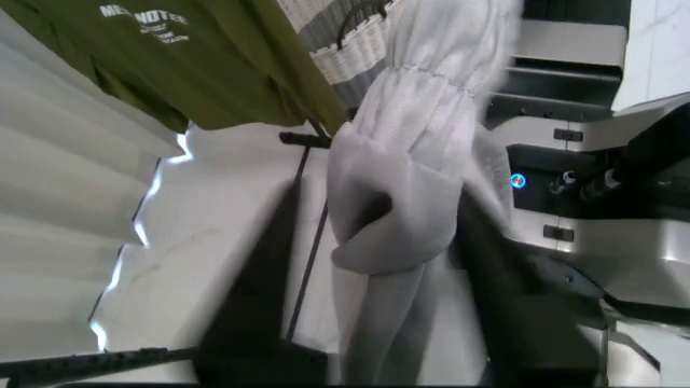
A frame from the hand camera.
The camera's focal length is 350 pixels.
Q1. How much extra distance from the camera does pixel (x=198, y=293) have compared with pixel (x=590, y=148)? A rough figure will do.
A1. 0.9 m

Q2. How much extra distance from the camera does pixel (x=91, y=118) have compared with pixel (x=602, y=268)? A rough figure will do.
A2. 0.9 m

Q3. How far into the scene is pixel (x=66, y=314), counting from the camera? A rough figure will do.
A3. 1.3 m

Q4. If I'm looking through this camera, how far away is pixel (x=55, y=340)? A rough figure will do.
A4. 1.2 m

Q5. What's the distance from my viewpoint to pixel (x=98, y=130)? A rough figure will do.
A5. 1.2 m

